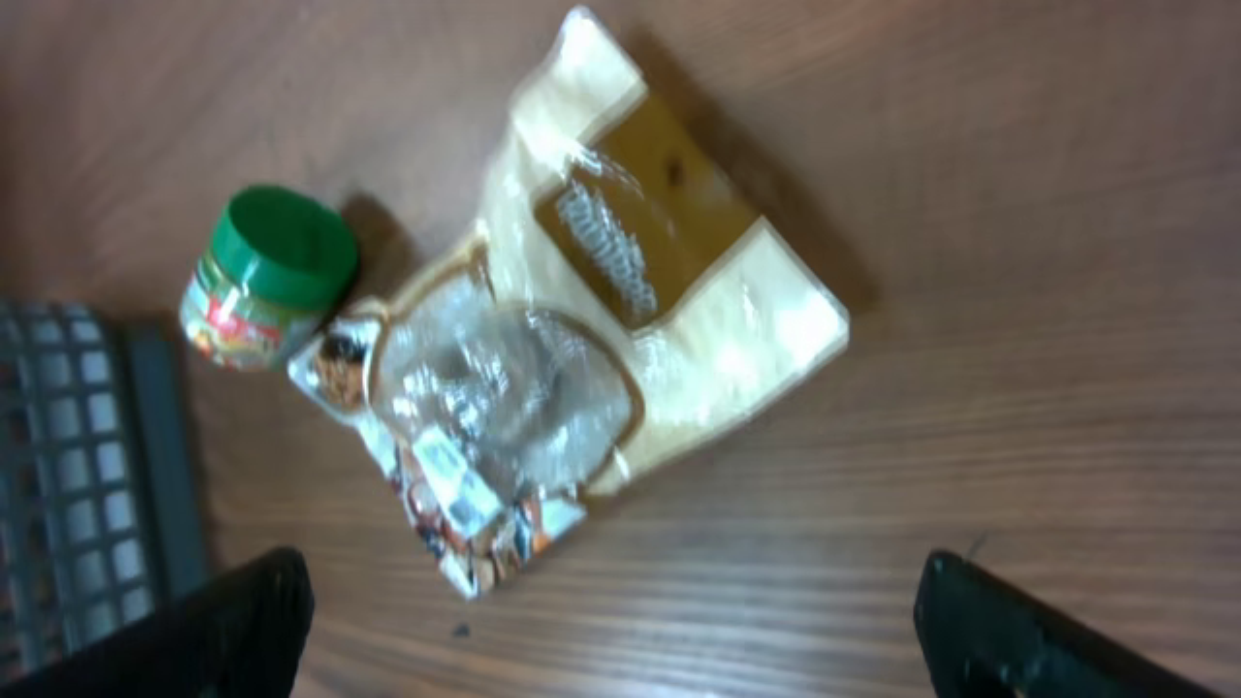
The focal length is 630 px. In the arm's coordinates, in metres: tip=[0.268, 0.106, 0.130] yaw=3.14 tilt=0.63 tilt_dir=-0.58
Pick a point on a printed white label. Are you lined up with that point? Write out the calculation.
Printed white label: pixel (472, 505)
Spot straight below the gripper: (830, 419)
Offset right in the picture: about -0.150 m
Offset up in the picture: about -0.053 m
Picture right, in the arm's axes = (cos(yaw), sin(yaw)) = (cos(3.14), sin(3.14)) = (-1.000, 0.002)
Picture up, in the arm's axes = (-sin(yaw), cos(yaw)) = (-0.002, -1.000)
Move = offset right * picture right + offset up * picture up = -0.150 * (-1.000, 0.002) + (-0.053) * (-0.002, -1.000) = (0.150, 0.053) m
Target = tip + move = (0.268, 0.106) + (0.150, 0.053) = (0.418, 0.159) m
Distance to move = sqrt(0.150^2 + 0.053^2) = 0.159 m
Lined up (within 0.02 m)? 0.159 >= 0.02, so no
